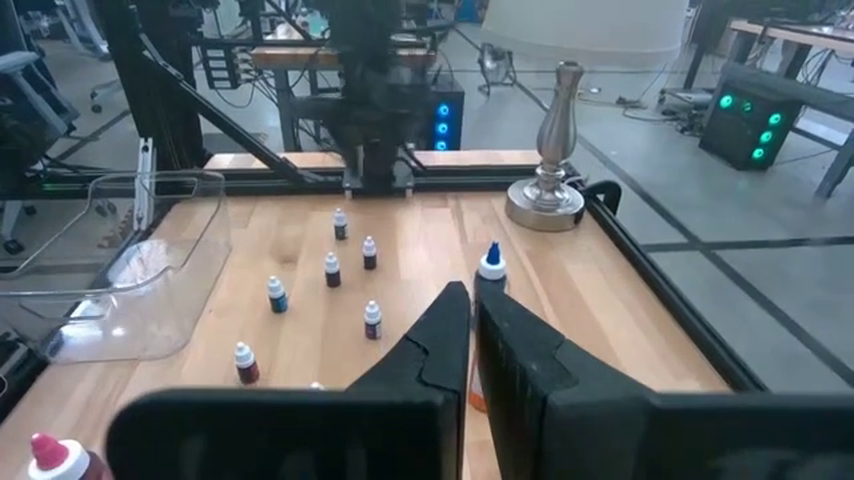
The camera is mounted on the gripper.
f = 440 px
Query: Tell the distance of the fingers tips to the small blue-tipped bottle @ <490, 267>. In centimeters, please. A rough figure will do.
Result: approx 36 centimeters
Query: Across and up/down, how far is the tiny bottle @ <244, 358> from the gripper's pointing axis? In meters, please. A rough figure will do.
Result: The alignment correction needed for the tiny bottle @ <244, 358> in the tool frame is 0.19 meters to the left and 0.20 meters down.
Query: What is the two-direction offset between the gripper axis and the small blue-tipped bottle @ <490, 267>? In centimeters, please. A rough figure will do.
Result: It's 6 centimeters to the right and 14 centimeters down.
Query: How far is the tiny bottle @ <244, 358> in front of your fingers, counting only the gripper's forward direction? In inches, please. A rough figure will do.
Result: I'd say 10 inches.
